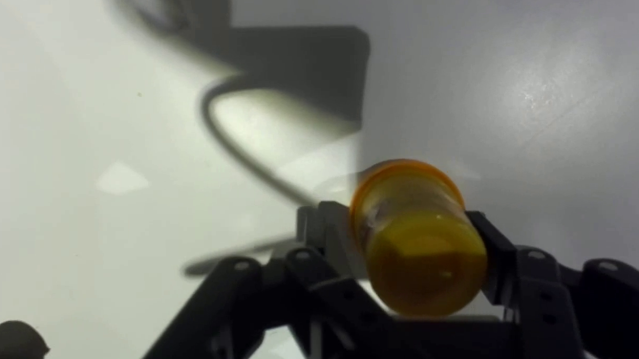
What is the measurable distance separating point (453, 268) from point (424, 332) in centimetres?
3.8

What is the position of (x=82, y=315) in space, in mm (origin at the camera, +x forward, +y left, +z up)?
(203, 124, -72)

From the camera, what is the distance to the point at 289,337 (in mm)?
198

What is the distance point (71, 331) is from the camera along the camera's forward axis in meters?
0.206

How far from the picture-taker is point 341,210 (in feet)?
0.577

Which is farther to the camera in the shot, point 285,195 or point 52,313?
point 52,313

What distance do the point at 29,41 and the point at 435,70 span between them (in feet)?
0.575

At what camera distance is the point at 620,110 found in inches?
6.16

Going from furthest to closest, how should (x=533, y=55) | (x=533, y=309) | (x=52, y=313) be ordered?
(x=52, y=313)
(x=533, y=55)
(x=533, y=309)

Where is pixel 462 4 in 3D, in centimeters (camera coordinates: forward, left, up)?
(15.1, -5.6, 6.9)

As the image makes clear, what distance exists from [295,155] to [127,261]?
10.2 centimetres

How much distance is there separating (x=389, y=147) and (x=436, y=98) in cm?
2.8

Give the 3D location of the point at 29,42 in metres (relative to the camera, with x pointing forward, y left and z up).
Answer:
(0.169, 0.126, 0.060)

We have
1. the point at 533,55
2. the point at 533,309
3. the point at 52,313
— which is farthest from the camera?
the point at 52,313

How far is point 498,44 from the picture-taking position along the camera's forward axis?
0.154 m

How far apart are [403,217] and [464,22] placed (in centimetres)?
8.5

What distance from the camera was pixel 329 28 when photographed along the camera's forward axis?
0.516 feet

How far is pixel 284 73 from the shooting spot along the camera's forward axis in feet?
0.535

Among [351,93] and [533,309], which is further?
[351,93]

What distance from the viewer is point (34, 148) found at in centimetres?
18.1

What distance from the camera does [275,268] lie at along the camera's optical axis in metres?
0.124

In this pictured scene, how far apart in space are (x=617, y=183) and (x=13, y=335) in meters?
0.304

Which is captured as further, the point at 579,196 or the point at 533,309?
the point at 579,196
